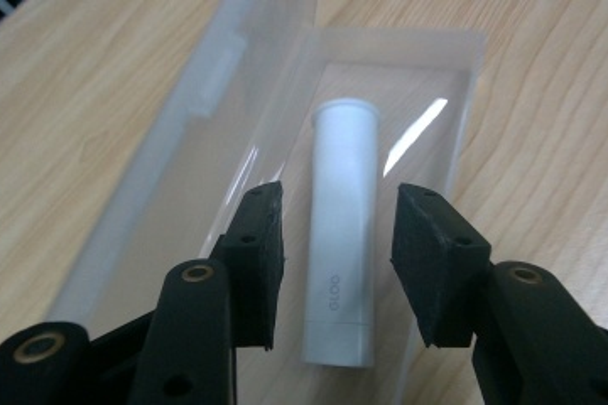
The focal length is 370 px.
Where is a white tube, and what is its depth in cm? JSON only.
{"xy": [342, 228], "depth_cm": 11.3}
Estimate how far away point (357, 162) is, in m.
0.132
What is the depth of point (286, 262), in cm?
14.2
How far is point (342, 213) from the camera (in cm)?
11.5
